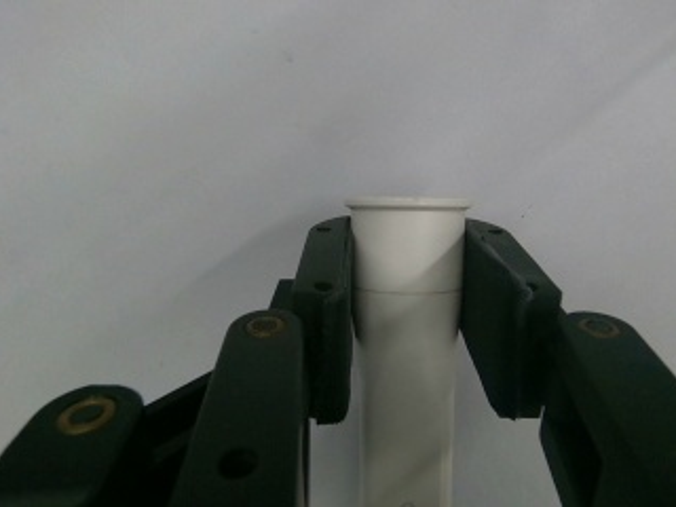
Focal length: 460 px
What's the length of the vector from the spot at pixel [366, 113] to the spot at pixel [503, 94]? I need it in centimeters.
3.8 centimeters

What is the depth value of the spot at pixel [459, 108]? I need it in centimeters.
12.3 centimeters

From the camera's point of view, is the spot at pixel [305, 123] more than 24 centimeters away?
No

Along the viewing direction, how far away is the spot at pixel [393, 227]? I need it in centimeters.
9.3 centimeters

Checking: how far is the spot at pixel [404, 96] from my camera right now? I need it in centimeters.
12.5 centimeters

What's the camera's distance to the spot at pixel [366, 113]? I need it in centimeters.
12.5 centimeters

